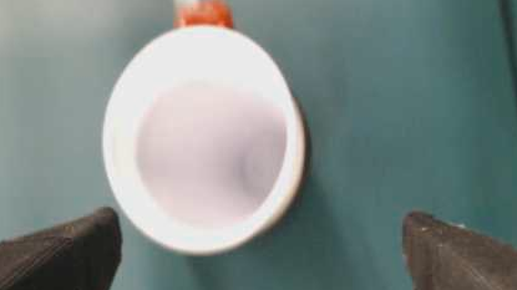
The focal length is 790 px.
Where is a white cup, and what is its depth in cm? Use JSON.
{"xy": [204, 135], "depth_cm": 34.4}
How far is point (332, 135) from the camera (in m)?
0.378
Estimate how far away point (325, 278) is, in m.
0.371
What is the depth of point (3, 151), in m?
0.380
